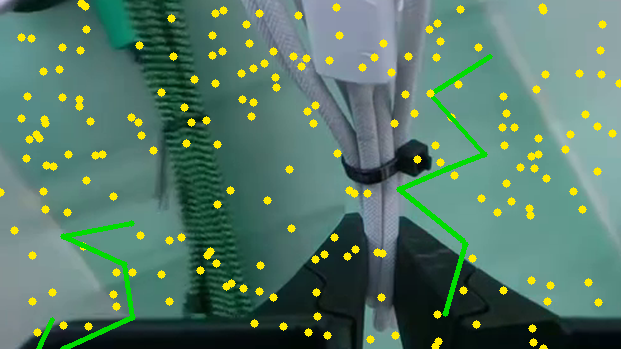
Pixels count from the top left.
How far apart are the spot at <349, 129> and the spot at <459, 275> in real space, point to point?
1.4 inches.
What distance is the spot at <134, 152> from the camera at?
5.6 inches.
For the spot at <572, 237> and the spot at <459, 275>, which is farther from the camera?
The spot at <572, 237>.
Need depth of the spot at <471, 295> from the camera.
2.5 inches.
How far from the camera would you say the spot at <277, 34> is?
2.9 inches.
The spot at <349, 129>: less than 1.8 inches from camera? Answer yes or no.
No.
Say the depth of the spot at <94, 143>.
5.6 inches.
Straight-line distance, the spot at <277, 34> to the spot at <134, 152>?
3.5 inches.
